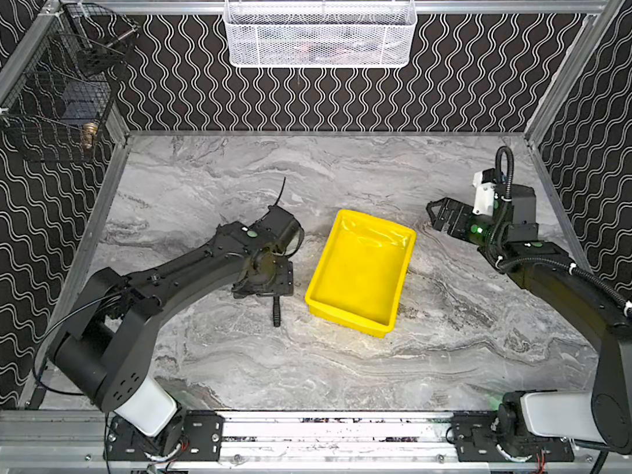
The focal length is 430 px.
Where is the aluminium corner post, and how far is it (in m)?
(599, 26), 0.972 m
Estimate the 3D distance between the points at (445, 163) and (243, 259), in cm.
74.7
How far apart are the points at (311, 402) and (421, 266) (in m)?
0.37
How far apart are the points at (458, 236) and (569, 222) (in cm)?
48.8
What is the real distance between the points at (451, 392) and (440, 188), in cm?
49.1
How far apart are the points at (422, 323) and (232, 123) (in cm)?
74.0
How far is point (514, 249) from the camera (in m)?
0.66
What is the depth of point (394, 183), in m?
1.12
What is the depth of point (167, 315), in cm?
49.3
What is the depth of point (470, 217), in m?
0.81
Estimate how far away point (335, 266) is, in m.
0.96
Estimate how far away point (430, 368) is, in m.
0.84
